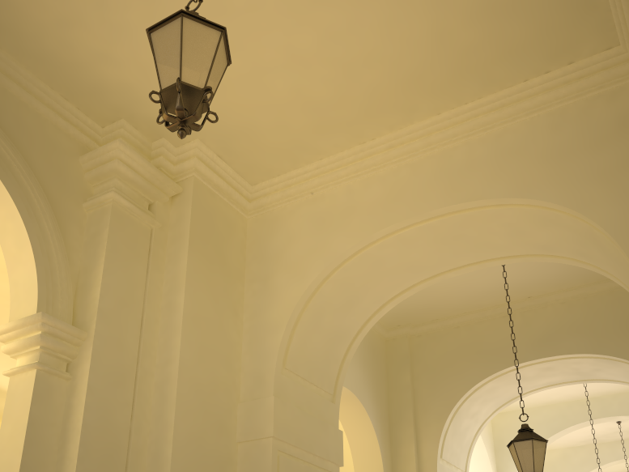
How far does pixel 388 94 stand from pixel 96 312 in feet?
11.5

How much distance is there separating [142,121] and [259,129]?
1206 millimetres

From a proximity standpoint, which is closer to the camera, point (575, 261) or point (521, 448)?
point (575, 261)

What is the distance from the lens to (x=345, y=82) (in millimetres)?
7092

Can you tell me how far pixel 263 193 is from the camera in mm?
8418

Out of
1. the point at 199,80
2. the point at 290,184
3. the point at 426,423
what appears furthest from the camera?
the point at 426,423

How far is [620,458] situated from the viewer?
17536 millimetres

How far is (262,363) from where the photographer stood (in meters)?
7.43

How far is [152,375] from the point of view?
22.1ft

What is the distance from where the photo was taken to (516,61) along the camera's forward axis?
271 inches

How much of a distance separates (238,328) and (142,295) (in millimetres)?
1204

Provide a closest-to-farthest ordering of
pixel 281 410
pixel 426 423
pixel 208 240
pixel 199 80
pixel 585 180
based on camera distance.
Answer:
pixel 199 80, pixel 585 180, pixel 281 410, pixel 208 240, pixel 426 423

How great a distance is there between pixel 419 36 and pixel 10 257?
13.8 ft

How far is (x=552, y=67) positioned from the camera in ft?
22.8

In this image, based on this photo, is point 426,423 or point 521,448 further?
point 426,423

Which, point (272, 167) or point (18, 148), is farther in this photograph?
point (272, 167)

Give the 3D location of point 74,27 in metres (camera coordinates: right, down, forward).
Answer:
(-2.11, -1.81, 6.50)

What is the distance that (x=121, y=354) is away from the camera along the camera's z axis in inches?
257

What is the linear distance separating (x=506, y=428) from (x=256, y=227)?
9.74 m

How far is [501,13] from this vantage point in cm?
642

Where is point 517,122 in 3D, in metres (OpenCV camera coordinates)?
(1.98, -1.09, 7.17)

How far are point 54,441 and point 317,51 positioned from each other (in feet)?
13.7

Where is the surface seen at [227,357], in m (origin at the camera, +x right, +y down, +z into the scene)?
(-0.92, 1.28, 7.39)
